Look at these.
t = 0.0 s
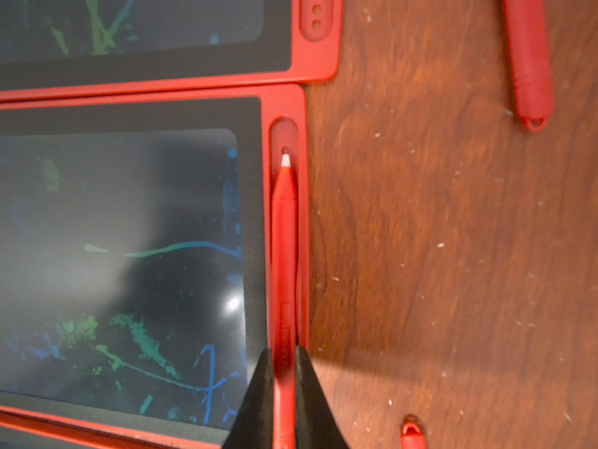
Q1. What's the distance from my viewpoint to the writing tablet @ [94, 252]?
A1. 0.10 m.

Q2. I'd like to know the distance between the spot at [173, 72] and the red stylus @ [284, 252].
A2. 0.07 m.

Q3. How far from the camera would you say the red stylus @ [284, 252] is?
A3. 0.09 m.

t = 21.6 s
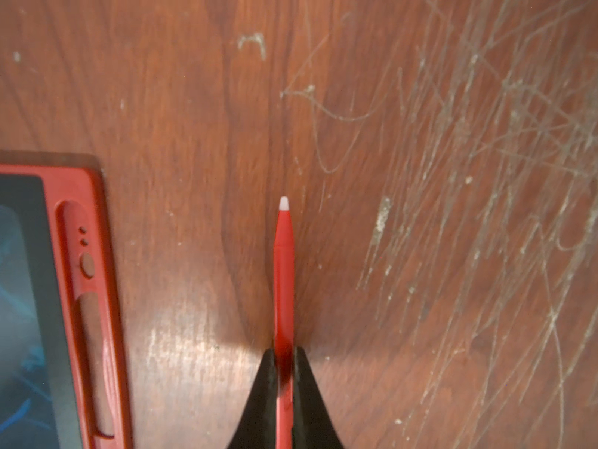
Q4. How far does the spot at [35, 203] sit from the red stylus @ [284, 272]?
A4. 0.08 m.

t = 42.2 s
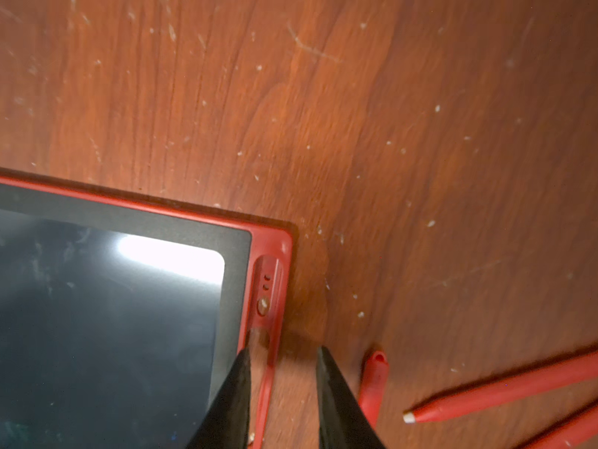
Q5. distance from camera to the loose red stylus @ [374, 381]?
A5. 0.10 m.

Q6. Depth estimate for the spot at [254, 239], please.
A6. 0.09 m.

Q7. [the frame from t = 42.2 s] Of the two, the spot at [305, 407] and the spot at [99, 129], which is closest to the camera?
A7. The spot at [99, 129].

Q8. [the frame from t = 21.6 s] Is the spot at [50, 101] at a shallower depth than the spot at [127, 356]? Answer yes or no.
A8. Yes.

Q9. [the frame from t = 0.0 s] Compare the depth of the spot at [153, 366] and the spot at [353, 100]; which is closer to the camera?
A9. The spot at [353, 100].

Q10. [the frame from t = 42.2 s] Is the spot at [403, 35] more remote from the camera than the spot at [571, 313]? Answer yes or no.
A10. No.

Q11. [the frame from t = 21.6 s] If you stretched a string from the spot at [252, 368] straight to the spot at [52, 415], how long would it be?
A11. 0.08 m.

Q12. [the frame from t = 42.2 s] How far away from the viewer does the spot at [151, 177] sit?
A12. 0.09 m.

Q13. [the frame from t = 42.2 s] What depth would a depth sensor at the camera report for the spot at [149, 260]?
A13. 0.09 m.

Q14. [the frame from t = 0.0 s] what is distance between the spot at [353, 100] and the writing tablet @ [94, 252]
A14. 0.12 m.

